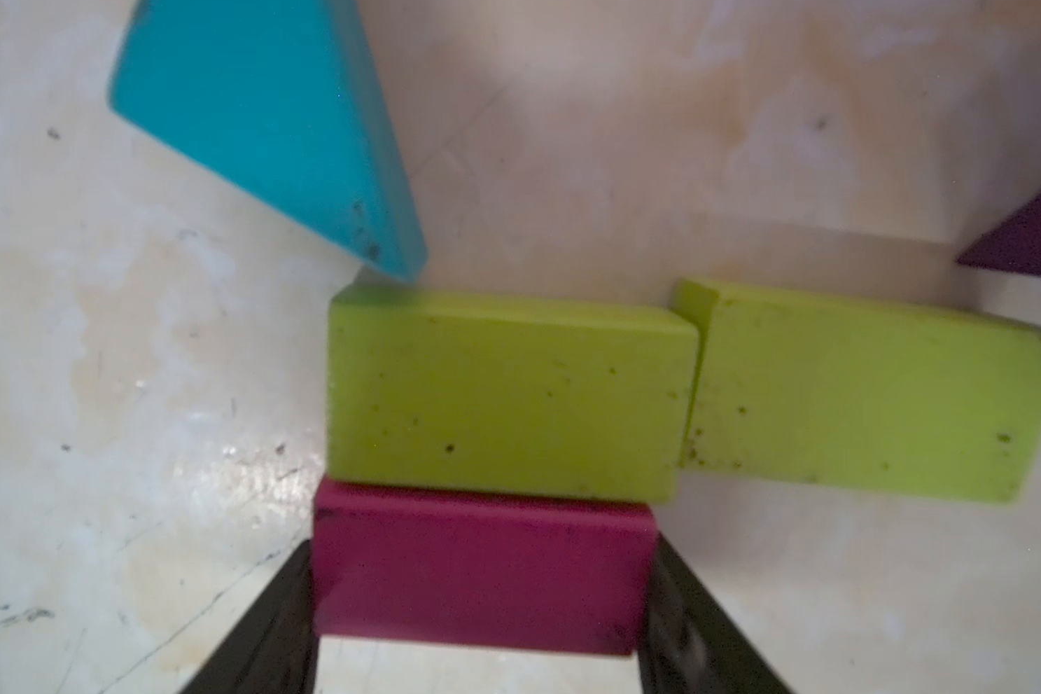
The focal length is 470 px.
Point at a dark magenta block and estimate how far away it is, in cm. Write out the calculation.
Position in the image: (481, 571)
Edge pixels: (312, 556), (645, 584)
Size in pixels = sqrt((645 - 312)^2 + (584 - 556)^2) = 334 px
Physical size ≈ 6.0 cm
Depth = focal length * physical size / size in pixels = 470 * 6.0 / 334 = 8.4 cm
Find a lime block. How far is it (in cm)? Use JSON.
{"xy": [505, 398], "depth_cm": 7.8}
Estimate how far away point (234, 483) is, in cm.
9.8
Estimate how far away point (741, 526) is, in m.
0.100
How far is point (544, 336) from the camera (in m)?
0.076
